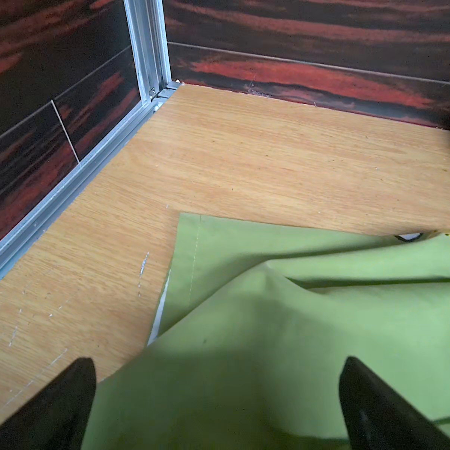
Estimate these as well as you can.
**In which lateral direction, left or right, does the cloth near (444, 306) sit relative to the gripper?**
Right

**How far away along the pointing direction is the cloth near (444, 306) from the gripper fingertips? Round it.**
5 cm

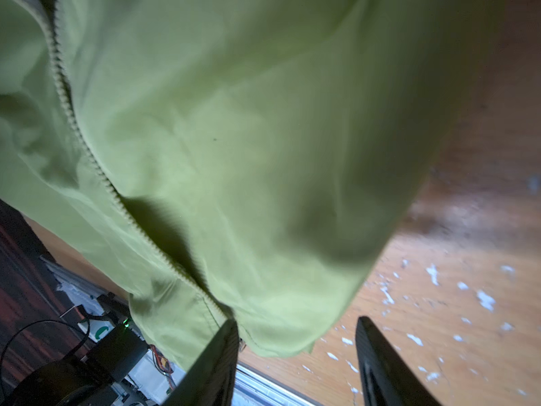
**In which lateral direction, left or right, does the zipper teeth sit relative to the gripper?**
Left

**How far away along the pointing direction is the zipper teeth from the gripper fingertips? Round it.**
6 cm

